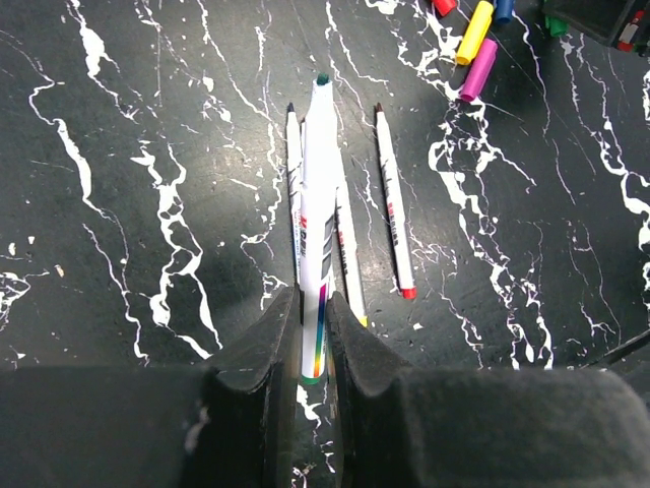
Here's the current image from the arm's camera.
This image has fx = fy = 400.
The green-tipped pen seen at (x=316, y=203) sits 108 mm from the camera.
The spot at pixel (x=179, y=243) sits 253 mm from the camera.
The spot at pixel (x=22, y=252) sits 235 mm from the camera.
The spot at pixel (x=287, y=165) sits 258 mm from the camera.
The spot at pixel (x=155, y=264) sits 251 mm from the camera.
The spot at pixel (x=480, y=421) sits 31 mm from the camera.
